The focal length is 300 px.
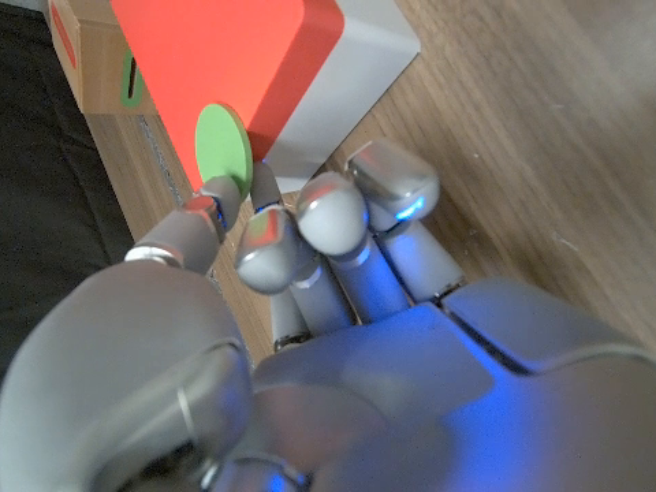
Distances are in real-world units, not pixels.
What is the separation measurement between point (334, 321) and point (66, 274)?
64.2cm

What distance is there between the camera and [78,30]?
23.5cm

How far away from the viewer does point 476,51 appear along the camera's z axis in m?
0.141

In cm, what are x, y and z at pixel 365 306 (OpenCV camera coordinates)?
(1.1, 1.8, 9.6)

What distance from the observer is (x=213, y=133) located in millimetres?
137

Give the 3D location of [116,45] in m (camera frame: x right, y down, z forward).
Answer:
(-0.193, -0.168, 0.263)

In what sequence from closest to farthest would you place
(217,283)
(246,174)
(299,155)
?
(246,174) → (299,155) → (217,283)

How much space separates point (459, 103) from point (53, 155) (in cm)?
76.6

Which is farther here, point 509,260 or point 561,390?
point 509,260

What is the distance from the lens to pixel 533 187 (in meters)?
0.139

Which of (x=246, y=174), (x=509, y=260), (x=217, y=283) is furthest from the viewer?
(x=217, y=283)

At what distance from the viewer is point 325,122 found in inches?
6.33

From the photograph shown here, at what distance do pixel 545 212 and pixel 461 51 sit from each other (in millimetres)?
74

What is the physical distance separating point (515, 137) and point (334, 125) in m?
0.083

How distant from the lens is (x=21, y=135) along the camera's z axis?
1.817ft

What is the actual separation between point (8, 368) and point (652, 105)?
72.6 centimetres

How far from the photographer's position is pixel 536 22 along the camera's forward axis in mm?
127

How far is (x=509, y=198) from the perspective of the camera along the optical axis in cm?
14.6

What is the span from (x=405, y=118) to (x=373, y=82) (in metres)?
0.025

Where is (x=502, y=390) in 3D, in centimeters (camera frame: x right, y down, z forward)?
(3.2, 2.4, 5.9)

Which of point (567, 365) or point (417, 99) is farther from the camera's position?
point (417, 99)

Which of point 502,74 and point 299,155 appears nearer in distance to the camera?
point 502,74

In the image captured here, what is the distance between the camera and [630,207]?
12.3 cm
